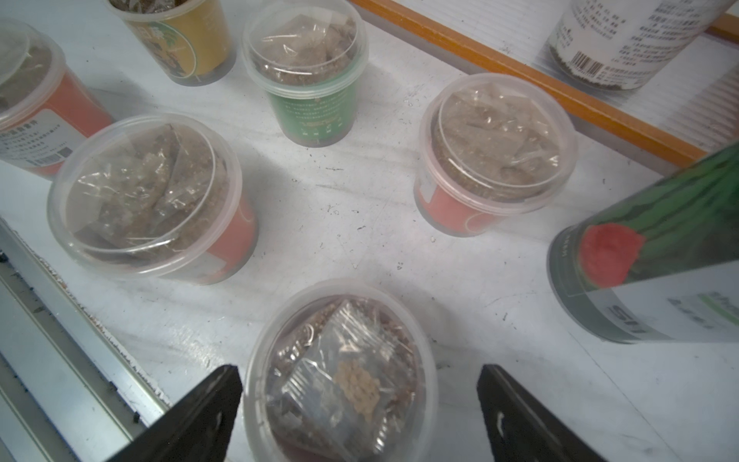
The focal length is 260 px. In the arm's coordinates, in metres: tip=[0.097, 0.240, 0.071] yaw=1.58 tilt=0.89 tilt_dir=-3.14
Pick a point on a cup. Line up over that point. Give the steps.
Cup: at (340, 351)
Going straight down, the gripper lands at: (362, 378)
Error right in the image ≈ -0.009 m
Error up in the image ≈ 0.009 m
Image right, in the arm's axes = (cos(yaw), sin(yaw)) = (cos(1.58), sin(1.58)) = (-0.009, 1.000)
Image up, in the arm's axes = (-sin(yaw), cos(yaw)) = (-1.000, -0.009)
Move = error right × image right + error up × image up = -0.009 × (-0.009, 1.000) + 0.009 × (-1.000, -0.009) = (-0.009, -0.009) m
New position = tip + move = (0.097, 0.240) + (-0.009, -0.009) = (0.088, 0.231) m
Length of the move = √((-0.009)² + (-0.009)²) = 0.013 m
Lined up before moving (within 0.02 m)? 0.013 < 0.02, so yes
